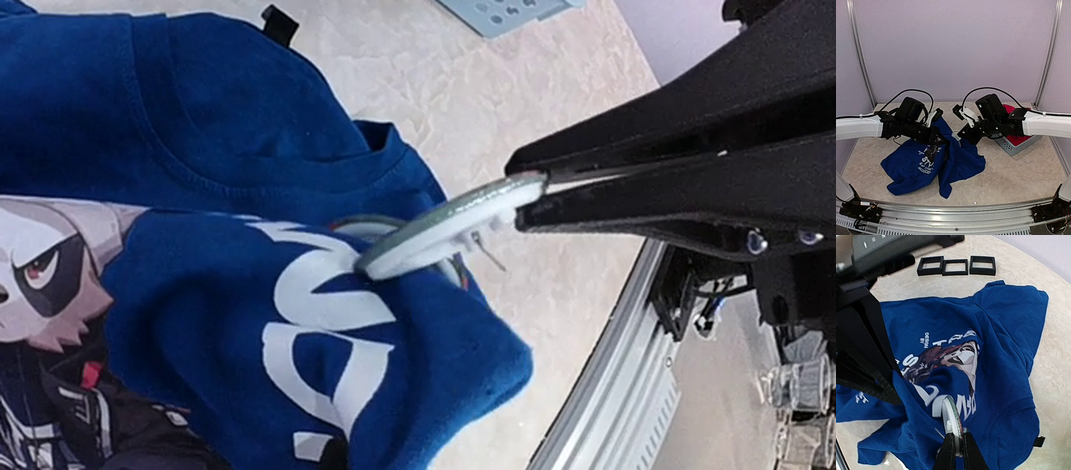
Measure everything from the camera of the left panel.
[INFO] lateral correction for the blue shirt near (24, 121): left
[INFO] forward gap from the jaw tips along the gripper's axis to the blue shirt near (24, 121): 11.1 centimeters
